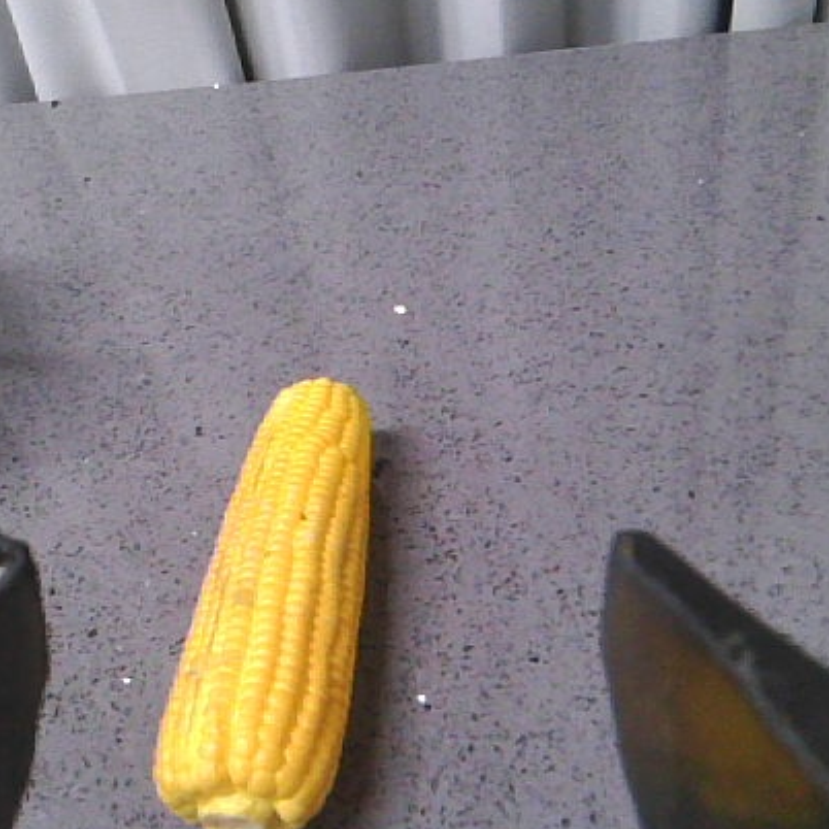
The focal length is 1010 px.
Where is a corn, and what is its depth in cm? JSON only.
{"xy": [252, 733], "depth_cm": 26.1}
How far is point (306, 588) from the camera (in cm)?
29.3
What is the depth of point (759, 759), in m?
0.078
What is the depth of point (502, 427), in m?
0.389
